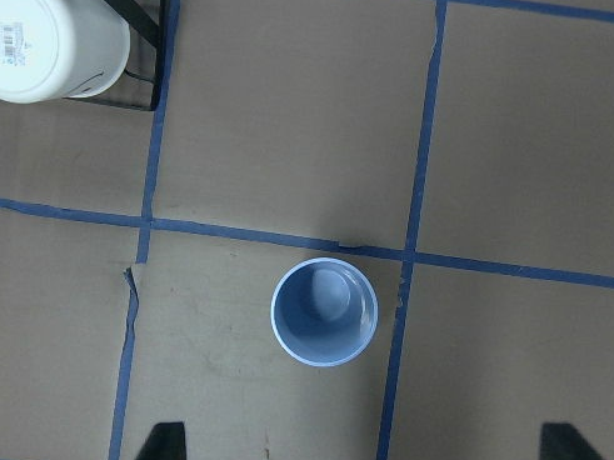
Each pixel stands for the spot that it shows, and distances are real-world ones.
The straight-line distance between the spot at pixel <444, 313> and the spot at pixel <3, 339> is 40.6 cm.
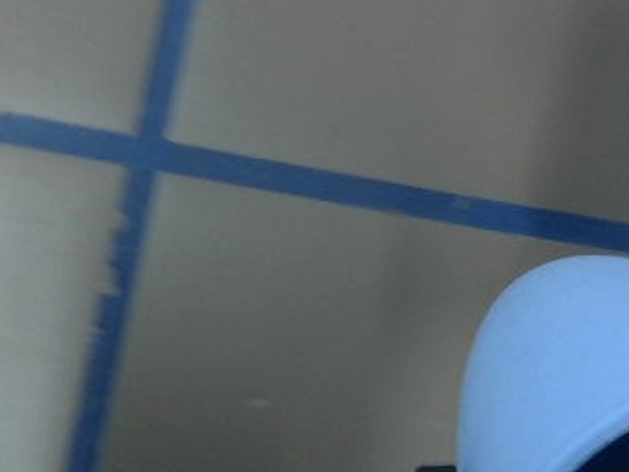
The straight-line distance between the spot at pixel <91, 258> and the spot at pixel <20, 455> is 6.8 cm.
